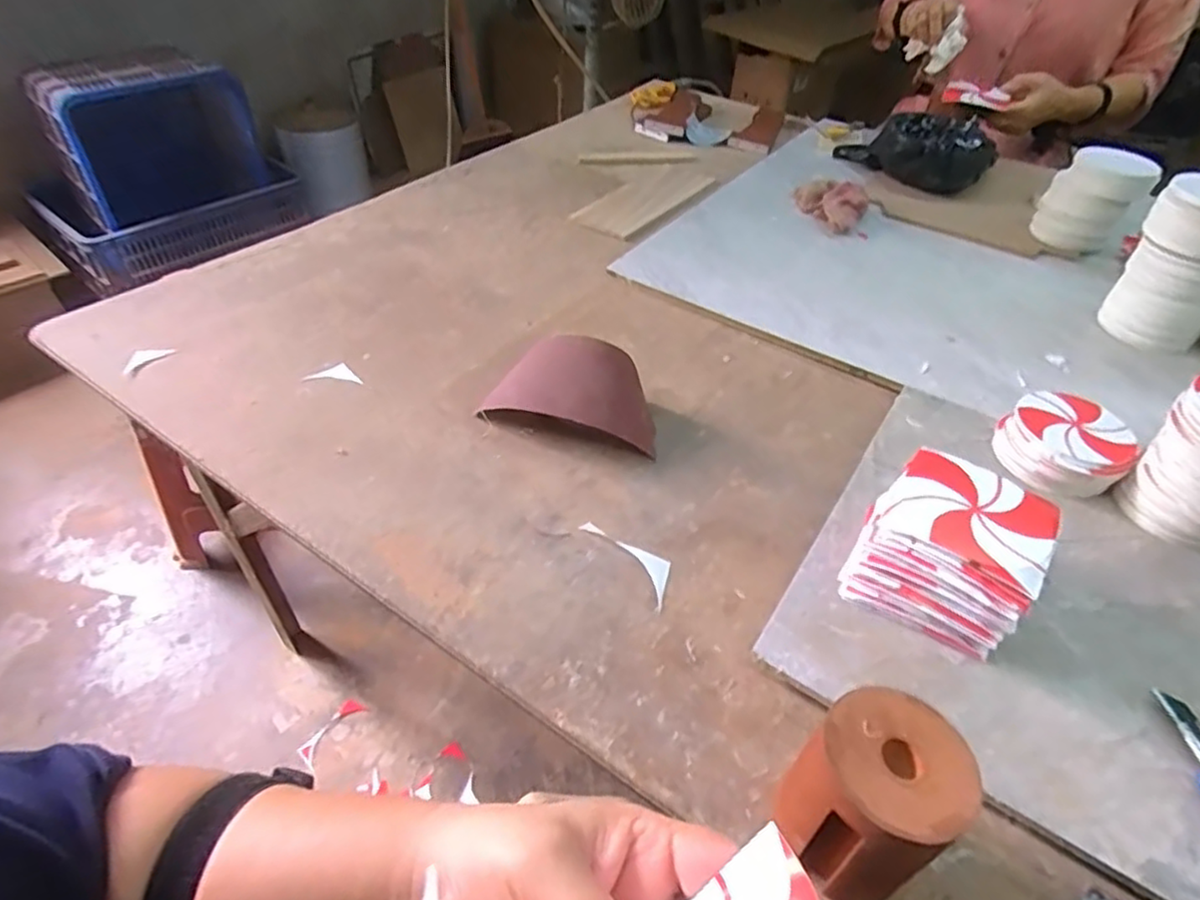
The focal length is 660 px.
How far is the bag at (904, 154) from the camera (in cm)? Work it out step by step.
Edges: (836, 146), (996, 159)
Actual span ≈ 27.2 cm
Span in pixels = √((996 - 836)² + (159 - 146)²) = 161 px
Depth = focal length · actual span / span in pixels = 660 · 27.2 / 161 = 111.5 cm
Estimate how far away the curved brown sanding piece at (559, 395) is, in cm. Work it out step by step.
Edges: (476, 411), (655, 456)
Actual span ≈ 17.9 cm
Span in pixels = √((655 - 476)² + (456 - 411)²) = 185 px
Depth = focal length · actual span / span in pixels = 660 · 17.9 / 185 = 63.9 cm
